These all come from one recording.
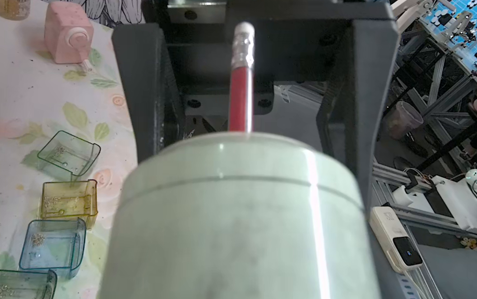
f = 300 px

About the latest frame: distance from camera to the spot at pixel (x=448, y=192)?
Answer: 35.0 in
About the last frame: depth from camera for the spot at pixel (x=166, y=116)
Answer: 5.7 in
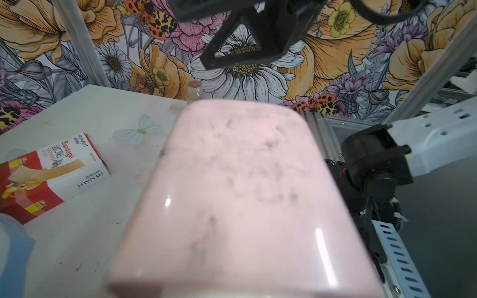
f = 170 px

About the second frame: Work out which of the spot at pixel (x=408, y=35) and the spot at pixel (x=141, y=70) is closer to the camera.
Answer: the spot at pixel (x=408, y=35)
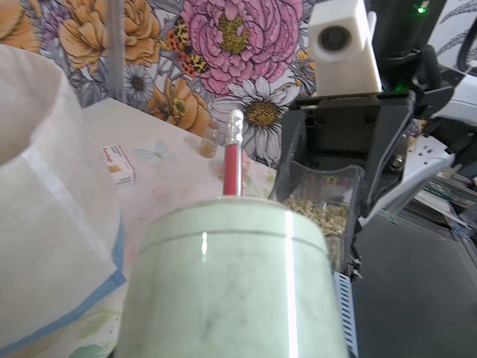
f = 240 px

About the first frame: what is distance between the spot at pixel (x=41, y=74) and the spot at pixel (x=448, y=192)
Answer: 40.7 in
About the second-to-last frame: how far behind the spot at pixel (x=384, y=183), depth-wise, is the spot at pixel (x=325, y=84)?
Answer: 10.8 in
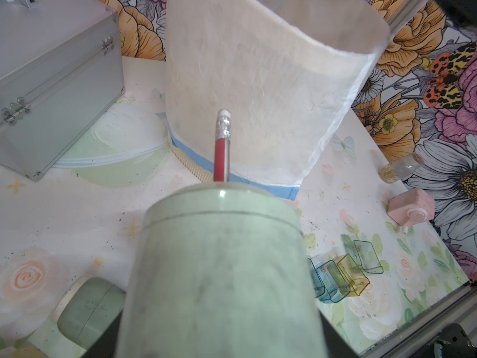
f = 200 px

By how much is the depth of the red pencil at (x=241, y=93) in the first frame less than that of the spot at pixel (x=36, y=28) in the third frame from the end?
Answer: 13.4 in
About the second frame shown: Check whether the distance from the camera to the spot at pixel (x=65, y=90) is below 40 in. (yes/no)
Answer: yes
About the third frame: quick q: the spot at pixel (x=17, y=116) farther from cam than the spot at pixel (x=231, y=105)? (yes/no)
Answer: no
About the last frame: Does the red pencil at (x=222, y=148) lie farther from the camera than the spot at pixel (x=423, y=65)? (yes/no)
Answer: no
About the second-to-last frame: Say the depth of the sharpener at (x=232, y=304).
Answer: 1.9 in
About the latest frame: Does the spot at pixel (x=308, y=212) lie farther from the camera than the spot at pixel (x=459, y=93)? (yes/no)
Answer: no
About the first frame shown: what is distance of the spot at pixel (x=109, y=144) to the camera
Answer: 18.9 in
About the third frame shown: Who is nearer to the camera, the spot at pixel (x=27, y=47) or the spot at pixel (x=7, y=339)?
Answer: the spot at pixel (x=7, y=339)
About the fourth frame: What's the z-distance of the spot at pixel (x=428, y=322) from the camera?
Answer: 18.4 in
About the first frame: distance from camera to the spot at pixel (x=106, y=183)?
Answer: 17.3 in
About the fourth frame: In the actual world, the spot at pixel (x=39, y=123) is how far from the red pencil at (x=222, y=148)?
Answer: 12.8 in
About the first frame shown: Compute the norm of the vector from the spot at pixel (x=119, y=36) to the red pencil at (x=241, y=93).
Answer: 2.5 in
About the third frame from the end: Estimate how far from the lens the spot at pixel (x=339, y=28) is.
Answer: 16.4 in
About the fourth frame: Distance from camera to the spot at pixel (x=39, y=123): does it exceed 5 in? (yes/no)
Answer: yes
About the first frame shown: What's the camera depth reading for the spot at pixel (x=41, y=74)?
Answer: 19.3 in
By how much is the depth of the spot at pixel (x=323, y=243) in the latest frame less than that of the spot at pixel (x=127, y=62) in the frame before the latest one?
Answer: 13.9 in
